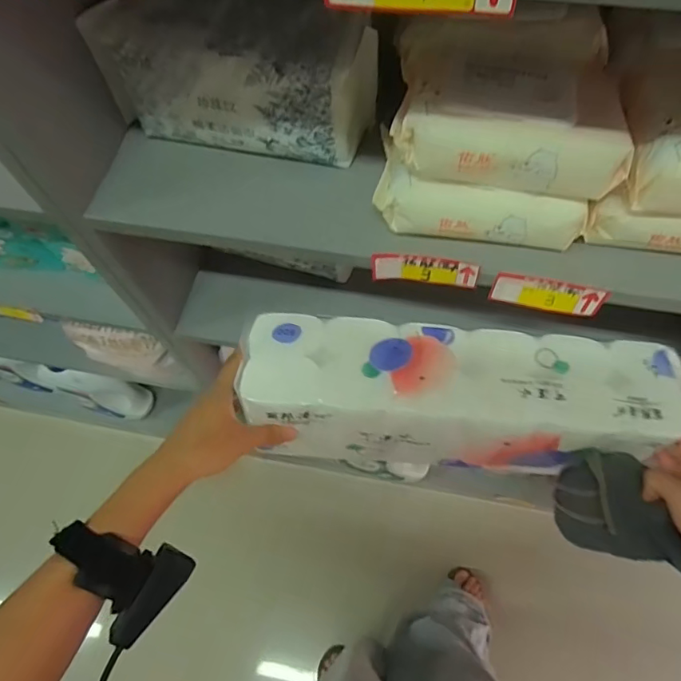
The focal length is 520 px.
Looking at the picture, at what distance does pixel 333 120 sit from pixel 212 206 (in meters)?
0.206

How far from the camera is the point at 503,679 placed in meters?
1.270

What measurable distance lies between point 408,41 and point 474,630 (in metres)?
1.136

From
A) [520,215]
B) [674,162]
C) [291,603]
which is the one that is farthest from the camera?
[291,603]

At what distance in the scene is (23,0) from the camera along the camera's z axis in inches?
15.19

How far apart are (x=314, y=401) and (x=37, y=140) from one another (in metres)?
0.312

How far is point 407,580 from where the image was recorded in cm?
139.7

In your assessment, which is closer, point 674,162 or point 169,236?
point 674,162

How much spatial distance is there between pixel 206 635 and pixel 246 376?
1.159 meters

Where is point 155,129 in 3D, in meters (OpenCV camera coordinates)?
(-0.174, -0.199, 0.490)

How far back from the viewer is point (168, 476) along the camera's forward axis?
15.84 inches

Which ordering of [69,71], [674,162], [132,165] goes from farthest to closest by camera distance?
1. [132,165]
2. [69,71]
3. [674,162]

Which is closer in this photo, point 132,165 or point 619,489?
point 619,489

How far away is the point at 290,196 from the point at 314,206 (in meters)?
0.034

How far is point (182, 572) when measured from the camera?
402mm

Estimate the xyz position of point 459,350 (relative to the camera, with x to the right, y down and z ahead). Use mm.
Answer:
(106, 8, 457)

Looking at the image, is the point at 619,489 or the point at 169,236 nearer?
the point at 619,489

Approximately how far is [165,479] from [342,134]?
320 millimetres

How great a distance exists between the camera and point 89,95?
1.515 feet

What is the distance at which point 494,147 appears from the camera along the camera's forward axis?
34.9 centimetres

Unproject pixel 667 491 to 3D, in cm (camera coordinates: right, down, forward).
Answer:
(26.8, 12.4, 41.8)

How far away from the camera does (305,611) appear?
1.453 meters

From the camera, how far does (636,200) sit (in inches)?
14.40
